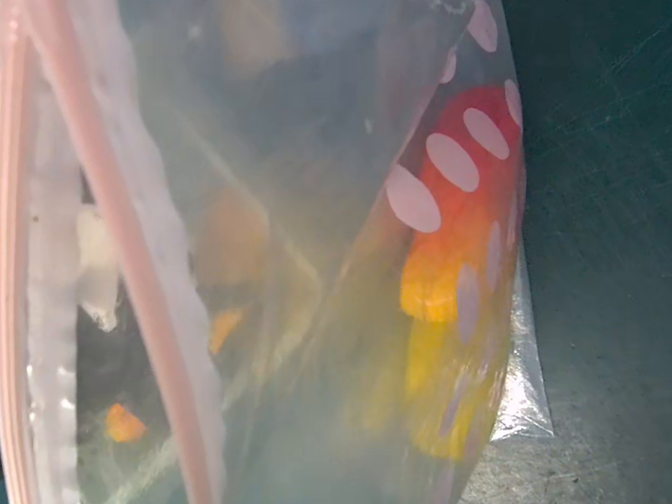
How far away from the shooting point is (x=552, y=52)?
346mm

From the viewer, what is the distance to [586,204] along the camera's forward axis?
352 millimetres

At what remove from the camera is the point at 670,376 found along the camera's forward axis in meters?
0.354

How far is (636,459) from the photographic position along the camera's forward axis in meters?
0.363

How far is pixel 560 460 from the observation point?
14.73 inches

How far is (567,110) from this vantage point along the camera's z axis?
1.142 ft

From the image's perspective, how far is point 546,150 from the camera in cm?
35.3

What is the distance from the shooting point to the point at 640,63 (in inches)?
13.27

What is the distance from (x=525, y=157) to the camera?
1.166 ft
